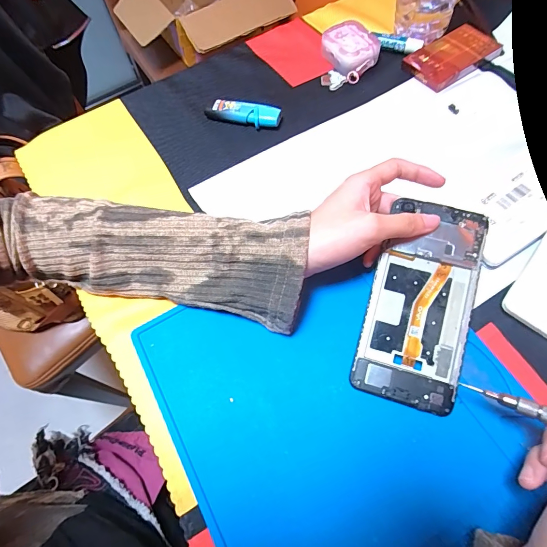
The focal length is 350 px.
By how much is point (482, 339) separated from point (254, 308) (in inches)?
6.89

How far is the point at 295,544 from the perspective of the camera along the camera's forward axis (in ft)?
0.716

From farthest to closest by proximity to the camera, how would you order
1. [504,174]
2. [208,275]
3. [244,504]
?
[504,174]
[208,275]
[244,504]

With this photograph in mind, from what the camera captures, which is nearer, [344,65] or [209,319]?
[209,319]

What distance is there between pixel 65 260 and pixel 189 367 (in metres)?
0.129

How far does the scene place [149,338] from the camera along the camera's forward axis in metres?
0.283

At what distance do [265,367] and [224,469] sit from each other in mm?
73

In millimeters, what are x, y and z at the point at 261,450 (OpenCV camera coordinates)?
(-8, 122, 243)

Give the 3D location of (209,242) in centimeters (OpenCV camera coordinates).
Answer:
(-4.7, -2.3, 26.2)

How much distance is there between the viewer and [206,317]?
0.288 metres

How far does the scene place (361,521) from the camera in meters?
0.223

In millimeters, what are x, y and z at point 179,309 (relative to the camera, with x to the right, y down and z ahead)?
(-78, 30, 292)

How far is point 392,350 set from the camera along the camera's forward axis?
257 mm

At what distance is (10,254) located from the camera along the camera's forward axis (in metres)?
0.271

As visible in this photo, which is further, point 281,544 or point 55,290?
point 55,290

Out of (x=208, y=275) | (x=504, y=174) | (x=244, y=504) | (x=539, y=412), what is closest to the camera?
(x=539, y=412)

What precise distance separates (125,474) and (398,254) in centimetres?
37.4

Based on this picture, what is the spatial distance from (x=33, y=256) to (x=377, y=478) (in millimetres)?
300

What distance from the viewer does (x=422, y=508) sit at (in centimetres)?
22.2

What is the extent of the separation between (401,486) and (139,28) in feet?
3.393

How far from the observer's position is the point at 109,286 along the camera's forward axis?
0.286 metres

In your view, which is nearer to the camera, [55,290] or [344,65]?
[344,65]

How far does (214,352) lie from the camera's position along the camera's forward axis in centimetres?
27.6
